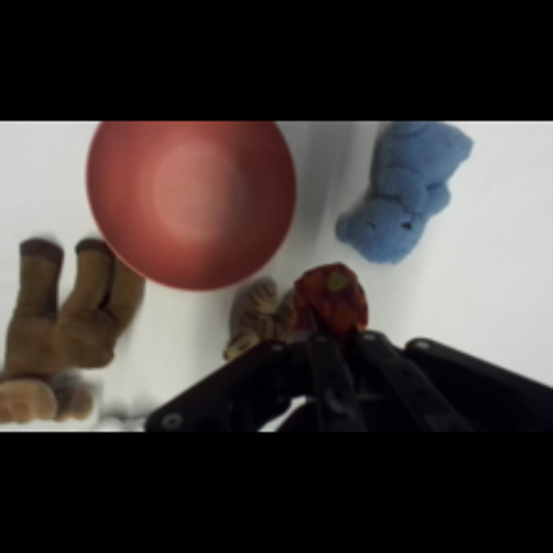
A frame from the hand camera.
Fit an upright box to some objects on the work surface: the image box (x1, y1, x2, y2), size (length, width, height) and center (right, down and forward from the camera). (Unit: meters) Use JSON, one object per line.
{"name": "blue stuffed bear", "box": [338, 121, 474, 264], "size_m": [0.141, 0.077, 0.066], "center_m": [0.123, -0.084, 0.302]}
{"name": "red bowl", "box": [89, 121, 296, 291], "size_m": [0.175, 0.157, 0.053], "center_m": [-0.075, -0.071, 0.293]}

